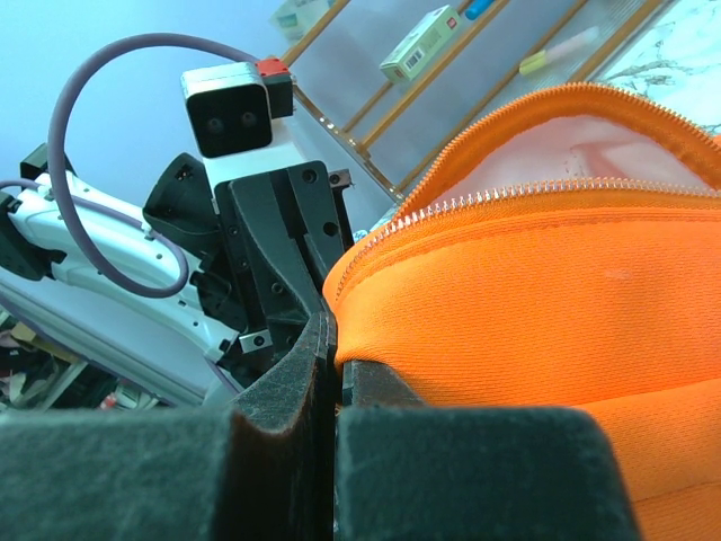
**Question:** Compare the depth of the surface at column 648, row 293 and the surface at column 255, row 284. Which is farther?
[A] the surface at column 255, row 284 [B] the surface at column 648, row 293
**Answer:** [A] the surface at column 255, row 284

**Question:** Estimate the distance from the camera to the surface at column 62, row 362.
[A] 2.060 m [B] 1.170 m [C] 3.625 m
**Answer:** [A] 2.060 m

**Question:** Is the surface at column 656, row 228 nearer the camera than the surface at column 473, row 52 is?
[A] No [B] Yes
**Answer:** [B] Yes

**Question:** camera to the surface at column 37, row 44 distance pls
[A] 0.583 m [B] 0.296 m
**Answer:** [A] 0.583 m

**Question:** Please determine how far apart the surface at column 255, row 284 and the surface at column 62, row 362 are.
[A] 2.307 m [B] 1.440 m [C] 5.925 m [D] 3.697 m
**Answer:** [A] 2.307 m

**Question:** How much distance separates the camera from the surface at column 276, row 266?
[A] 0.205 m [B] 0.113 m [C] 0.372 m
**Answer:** [A] 0.205 m

